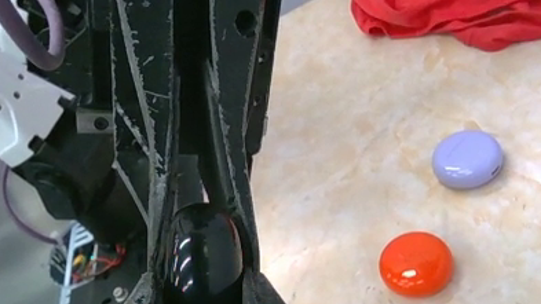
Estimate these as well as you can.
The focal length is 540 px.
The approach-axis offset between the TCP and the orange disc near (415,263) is 5 in.
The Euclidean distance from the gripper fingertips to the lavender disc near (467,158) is 12 in.
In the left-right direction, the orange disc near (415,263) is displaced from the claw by 5 in to the right.
